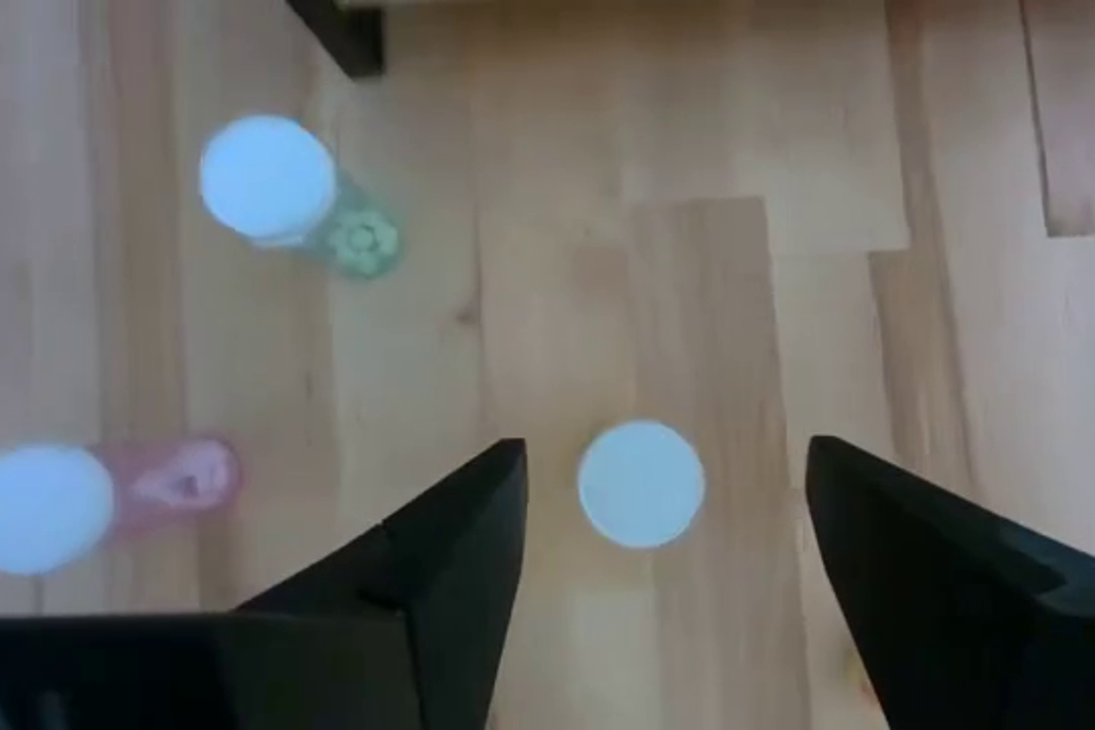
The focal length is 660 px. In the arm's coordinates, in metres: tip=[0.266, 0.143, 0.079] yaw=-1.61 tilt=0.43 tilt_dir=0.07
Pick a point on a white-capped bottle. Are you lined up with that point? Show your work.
White-capped bottle: pixel (643, 485)
Where the gripper would land: (675, 456)
Gap right in the image ≈ -0.007 m
Gap up in the image ≈ -0.006 m
Image right, in the arm's axes = (cos(yaw), sin(yaw)) = (cos(-1.61), sin(-1.61)) = (-0.039, -0.999)
Image up, in the arm's axes = (-sin(yaw), cos(yaw)) = (0.999, -0.039)
Move = gap right * image right + gap up * image up = -0.007 * (-0.039, -0.999) + (-0.006) * (0.999, -0.039) = (-0.006, 0.007) m
Target = tip + move = (0.266, 0.143) + (-0.006, 0.007) = (0.260, 0.150) m
Length of the move = sqrt((-0.006)^2 + 0.007^2) = 0.009 m
Lined up (within 0.02 m)? 0.009 < 0.02, so yes
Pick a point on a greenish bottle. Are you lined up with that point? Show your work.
Greenish bottle: pixel (268, 179)
Where the gripper would land: (675, 456)
Gap right in the image ≈ -0.085 m
Gap up in the image ≈ 0.059 m
Image right, in the arm's axes = (cos(yaw), sin(yaw)) = (cos(-1.61), sin(-1.61)) = (-0.039, -0.999)
Image up, in the arm's axes = (-sin(yaw), cos(yaw)) = (0.999, -0.039)
Move = gap right * image right + gap up * image up = -0.085 * (-0.039, -0.999) + 0.059 * (0.999, -0.039) = (0.062, 0.083) m
Target = tip + move = (0.266, 0.143) + (0.062, 0.083) = (0.328, 0.226) m
Length of the move = sqrt(0.062^2 + 0.083^2) = 0.104 m
Lined up (within 0.02 m)? 0.104 >= 0.02, so no
